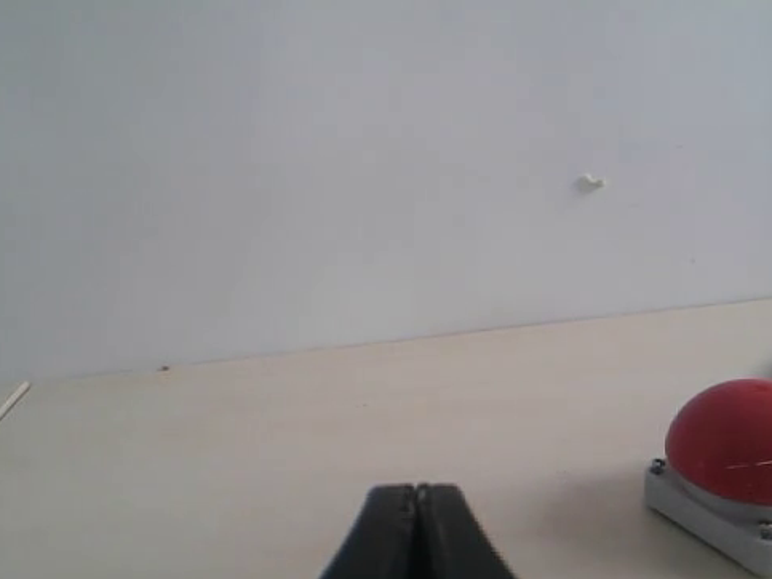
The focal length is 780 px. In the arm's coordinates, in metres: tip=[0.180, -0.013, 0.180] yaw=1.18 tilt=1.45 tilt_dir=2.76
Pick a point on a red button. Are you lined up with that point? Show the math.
Red button: at (756, 448)
Spot straight below the gripper: below the picture
Gap right in the picture ≈ 0.154 m
Gap up in the picture ≈ 0.237 m
Picture right, in the arm's axes = (cos(yaw), sin(yaw)) = (cos(1.18), sin(1.18)) = (0.381, 0.925)
Picture up, in the arm's axes = (-sin(yaw), cos(yaw)) = (-0.925, 0.381)
Move = gap right × picture right + gap up × picture up = 0.154 × (0.381, 0.925) + 0.237 × (-0.925, 0.381) = (-0.161, 0.233) m
Target = tip + move = (0.180, -0.013) + (-0.161, 0.233) = (0.019, 0.220) m
Length of the move = √((-0.161)² + 0.233²) = 0.283 m
Lined up (within 0.02 m)? 0.283 ≥ 0.02, so no
